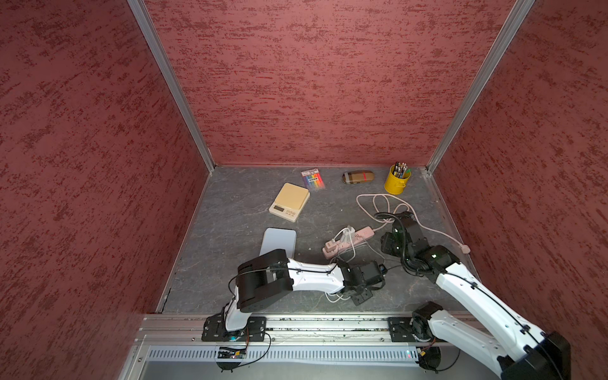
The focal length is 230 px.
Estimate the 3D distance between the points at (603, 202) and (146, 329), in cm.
133.8
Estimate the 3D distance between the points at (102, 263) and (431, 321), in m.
0.908
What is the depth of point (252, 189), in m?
1.137
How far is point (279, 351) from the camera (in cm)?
71.8
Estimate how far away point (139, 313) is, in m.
0.753
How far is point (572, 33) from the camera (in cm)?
59.7
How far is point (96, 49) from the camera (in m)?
0.597
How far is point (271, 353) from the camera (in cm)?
71.7
